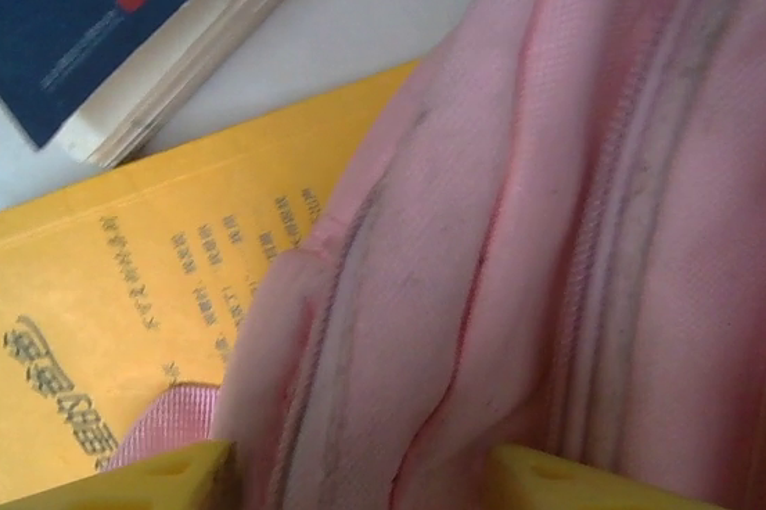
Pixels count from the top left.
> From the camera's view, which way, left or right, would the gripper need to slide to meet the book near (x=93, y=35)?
left
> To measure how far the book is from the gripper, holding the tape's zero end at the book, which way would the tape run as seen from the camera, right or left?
right
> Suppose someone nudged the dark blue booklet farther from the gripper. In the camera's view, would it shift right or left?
left
